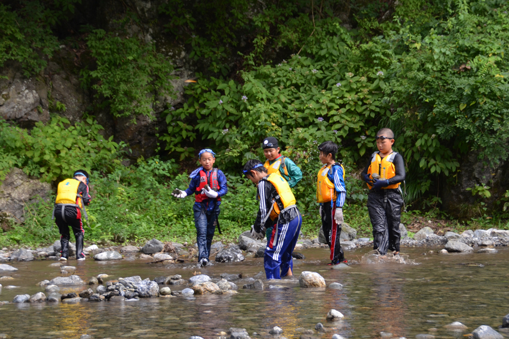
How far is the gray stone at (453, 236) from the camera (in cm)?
1923.4
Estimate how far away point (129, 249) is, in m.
18.641
